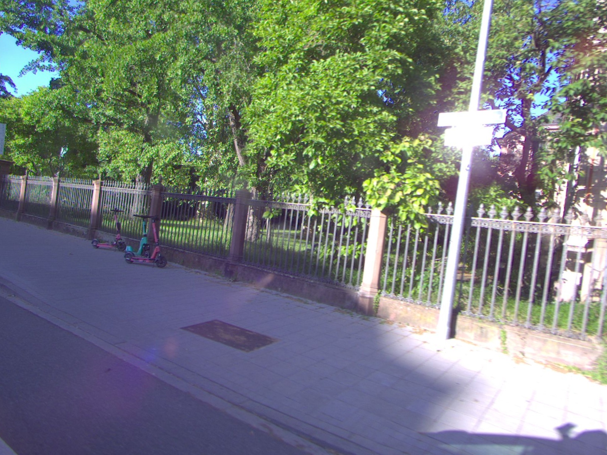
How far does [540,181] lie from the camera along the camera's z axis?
8869 millimetres

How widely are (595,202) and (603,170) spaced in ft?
2.43

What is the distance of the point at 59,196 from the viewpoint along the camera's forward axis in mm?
15849

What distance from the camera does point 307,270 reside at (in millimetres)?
7987

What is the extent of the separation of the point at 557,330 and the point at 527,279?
5039mm

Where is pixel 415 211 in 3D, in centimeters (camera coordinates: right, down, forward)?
(177, -25, 582)

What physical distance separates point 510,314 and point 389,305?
1.92 metres

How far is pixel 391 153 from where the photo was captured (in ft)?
21.7

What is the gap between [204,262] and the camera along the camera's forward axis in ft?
31.6

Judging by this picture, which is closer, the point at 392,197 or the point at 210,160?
the point at 392,197

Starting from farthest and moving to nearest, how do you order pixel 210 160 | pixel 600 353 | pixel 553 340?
pixel 210 160, pixel 553 340, pixel 600 353

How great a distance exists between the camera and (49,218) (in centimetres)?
1574

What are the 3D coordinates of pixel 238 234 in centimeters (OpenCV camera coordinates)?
(-152, 15, 889)

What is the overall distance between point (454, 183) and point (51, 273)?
33.7 ft

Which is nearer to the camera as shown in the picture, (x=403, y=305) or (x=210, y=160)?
(x=403, y=305)

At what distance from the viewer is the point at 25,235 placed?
13337 mm

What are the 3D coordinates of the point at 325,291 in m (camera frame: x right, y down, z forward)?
(0.43, 1.21, 7.23)

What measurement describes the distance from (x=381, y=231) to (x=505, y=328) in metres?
2.47

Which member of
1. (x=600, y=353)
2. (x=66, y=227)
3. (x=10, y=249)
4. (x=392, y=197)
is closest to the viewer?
(x=600, y=353)

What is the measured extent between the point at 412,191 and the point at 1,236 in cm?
1305

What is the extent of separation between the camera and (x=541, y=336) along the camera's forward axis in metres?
4.95

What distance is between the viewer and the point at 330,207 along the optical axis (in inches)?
291

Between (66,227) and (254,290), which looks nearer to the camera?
(254,290)
